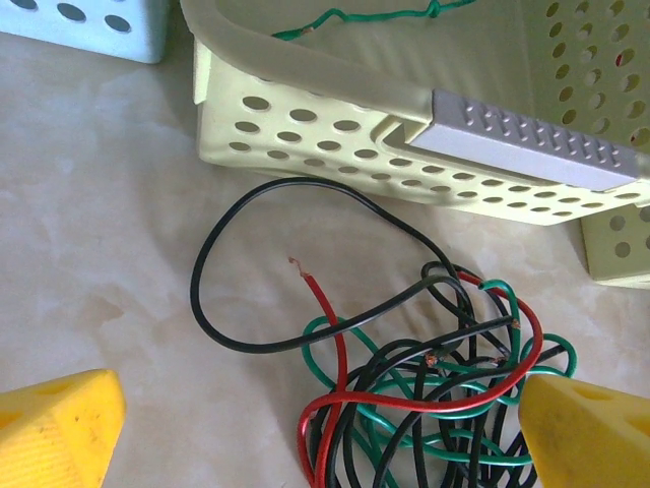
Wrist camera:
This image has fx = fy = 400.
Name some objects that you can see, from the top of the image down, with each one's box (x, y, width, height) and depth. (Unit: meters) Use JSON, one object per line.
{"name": "light blue plastic basket", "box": [0, 0, 171, 63], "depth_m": 0.145}
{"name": "beige plastic basket", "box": [182, 0, 468, 225], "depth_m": 0.097}
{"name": "beige plastic basket", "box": [582, 205, 68, 85], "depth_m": 0.209}
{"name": "green wire", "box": [302, 280, 275, 208], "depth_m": 0.156}

